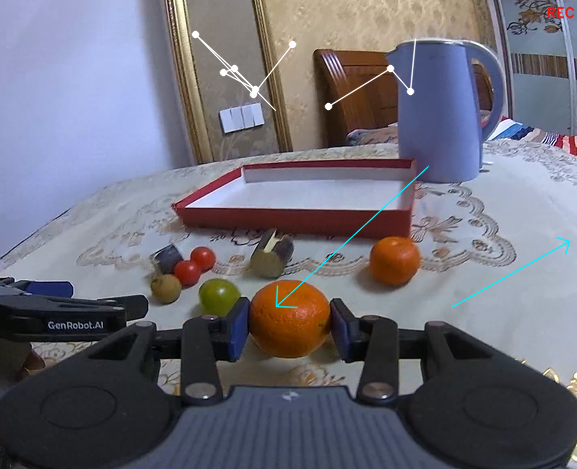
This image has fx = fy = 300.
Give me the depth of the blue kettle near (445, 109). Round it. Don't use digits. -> sixteen inches
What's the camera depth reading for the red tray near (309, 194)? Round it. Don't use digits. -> eighteen inches
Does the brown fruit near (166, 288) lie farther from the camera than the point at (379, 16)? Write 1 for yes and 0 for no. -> 0
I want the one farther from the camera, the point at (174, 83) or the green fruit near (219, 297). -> the point at (174, 83)
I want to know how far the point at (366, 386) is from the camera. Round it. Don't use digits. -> two inches
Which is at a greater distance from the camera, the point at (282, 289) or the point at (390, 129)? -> the point at (390, 129)
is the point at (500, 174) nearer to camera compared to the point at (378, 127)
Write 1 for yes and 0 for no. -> 1
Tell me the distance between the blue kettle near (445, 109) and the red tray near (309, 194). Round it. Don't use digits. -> ten inches
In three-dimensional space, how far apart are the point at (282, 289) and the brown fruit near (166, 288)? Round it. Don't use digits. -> seven inches
